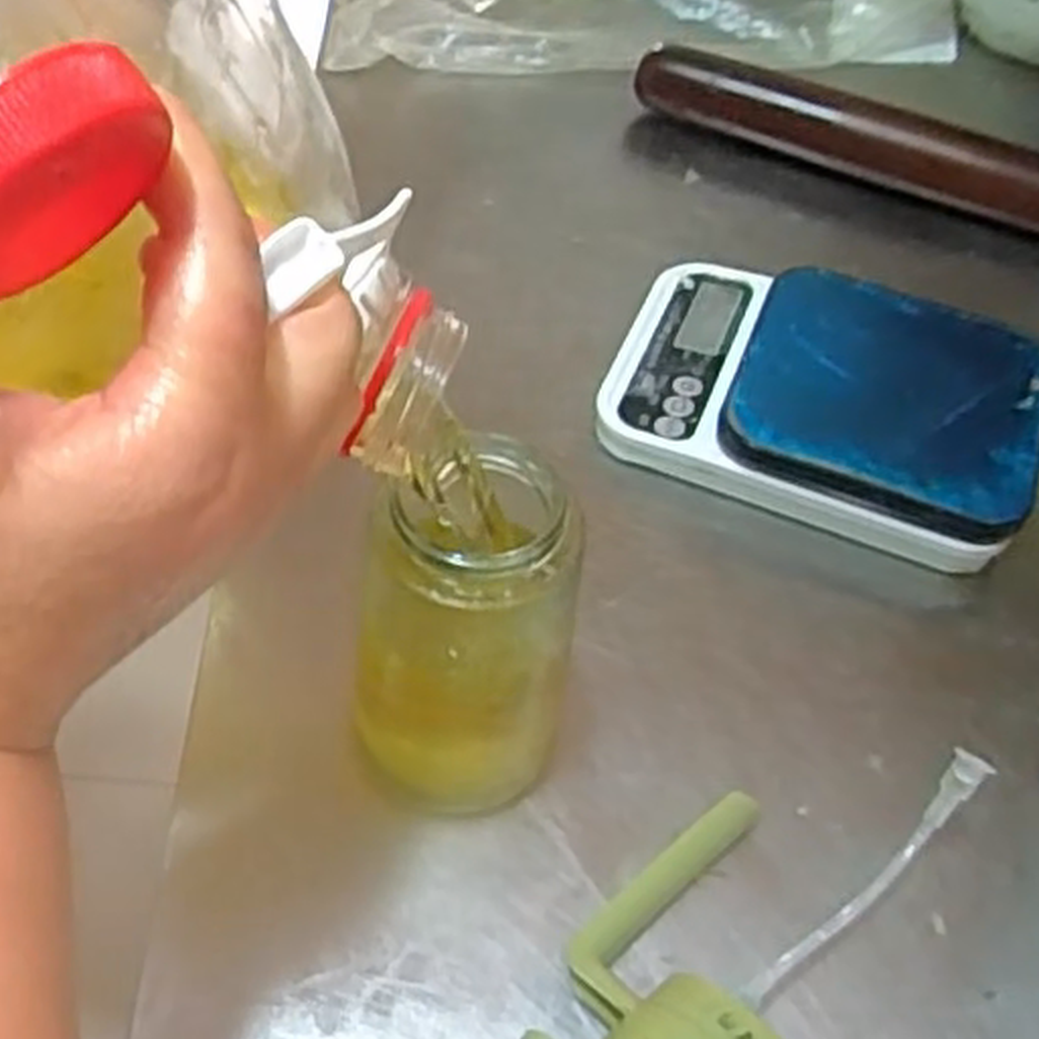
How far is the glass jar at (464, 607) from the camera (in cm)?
37.5
